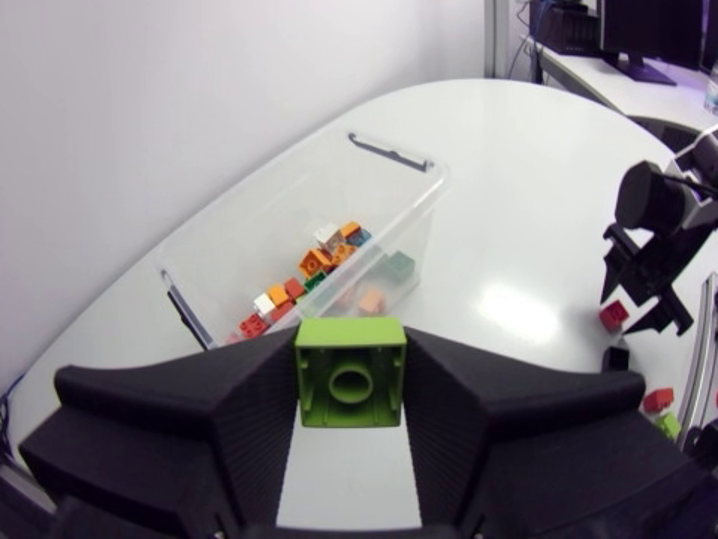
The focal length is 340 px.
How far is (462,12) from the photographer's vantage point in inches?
36.82

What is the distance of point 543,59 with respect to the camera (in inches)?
40.58

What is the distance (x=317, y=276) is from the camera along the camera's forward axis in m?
0.441

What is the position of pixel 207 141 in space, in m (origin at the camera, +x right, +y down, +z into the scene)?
(-0.300, -0.249, 0.587)

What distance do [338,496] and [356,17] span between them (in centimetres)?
93.3

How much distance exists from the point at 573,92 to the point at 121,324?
58.77 inches

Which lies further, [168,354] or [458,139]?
[458,139]

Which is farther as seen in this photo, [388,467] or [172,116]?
[172,116]

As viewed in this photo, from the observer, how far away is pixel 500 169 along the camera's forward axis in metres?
0.576

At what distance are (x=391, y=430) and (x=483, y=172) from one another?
465 millimetres

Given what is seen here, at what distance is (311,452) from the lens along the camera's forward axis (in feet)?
1.114

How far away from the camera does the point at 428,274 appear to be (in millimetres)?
464

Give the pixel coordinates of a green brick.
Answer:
[350, 372]

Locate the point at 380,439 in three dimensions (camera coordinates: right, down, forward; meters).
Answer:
(0.025, 0.187, 0.340)

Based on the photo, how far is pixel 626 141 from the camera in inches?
22.98

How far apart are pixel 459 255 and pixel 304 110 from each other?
1.669 ft

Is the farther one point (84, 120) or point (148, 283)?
point (148, 283)

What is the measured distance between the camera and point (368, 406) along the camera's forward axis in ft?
0.328
